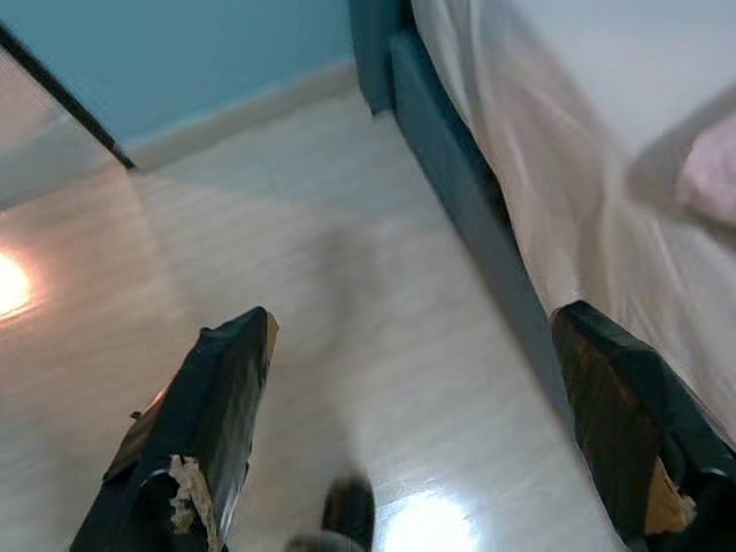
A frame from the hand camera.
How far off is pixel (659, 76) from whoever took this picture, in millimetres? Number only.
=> 283
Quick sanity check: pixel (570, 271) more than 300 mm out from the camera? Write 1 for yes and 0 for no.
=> 1
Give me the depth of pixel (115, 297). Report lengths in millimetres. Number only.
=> 828
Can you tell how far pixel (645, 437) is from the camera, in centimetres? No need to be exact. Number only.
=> 7
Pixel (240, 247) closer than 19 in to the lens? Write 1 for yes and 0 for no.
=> 0
